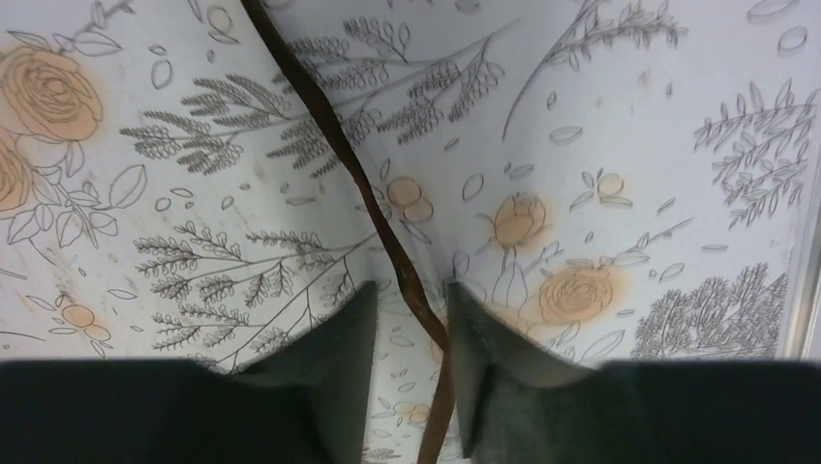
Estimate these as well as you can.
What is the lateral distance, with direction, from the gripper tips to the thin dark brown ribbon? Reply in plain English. It's 2.6 centimeters left.
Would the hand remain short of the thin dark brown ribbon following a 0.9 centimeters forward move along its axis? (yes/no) yes
